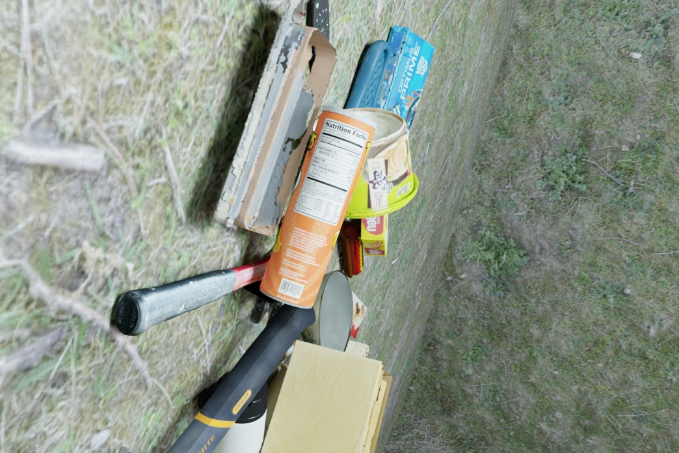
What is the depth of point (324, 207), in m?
0.618
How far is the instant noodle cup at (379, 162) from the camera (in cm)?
74.8
